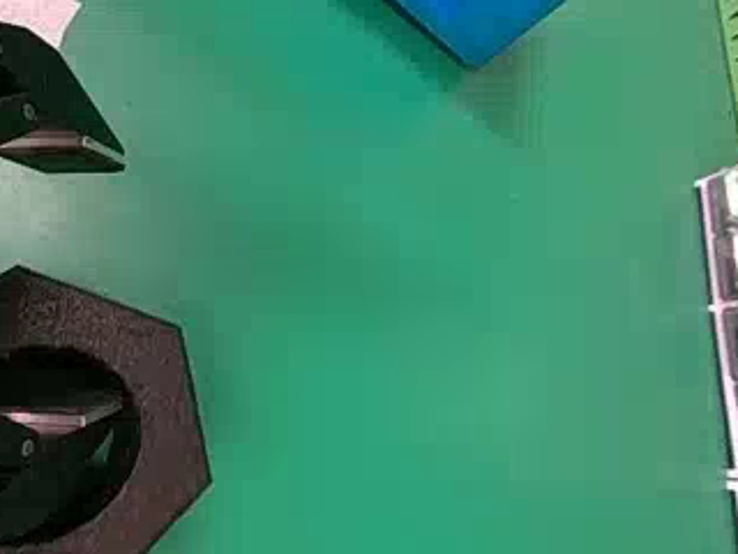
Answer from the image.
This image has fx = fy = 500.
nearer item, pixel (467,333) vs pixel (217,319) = Pixel (217,319).
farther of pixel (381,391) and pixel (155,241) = Pixel (381,391).
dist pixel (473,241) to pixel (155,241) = 8.0in.
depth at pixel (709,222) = 22.0in.
